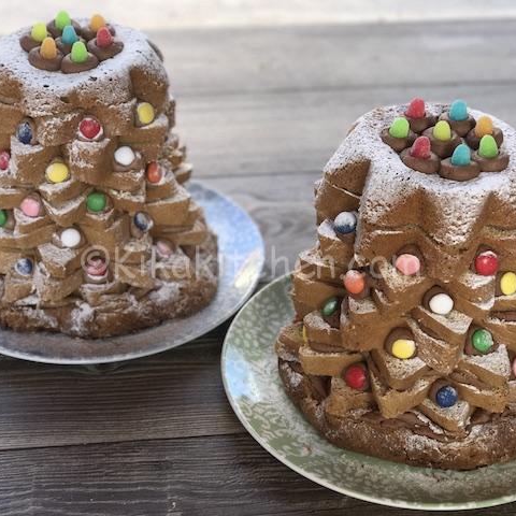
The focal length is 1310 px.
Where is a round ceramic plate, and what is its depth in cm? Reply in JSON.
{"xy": [110, 349], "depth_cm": 102.7}
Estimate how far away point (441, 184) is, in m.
0.87
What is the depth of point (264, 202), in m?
1.24
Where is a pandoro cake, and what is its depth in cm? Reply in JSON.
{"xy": [424, 292], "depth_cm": 89.3}
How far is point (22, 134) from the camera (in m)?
0.98
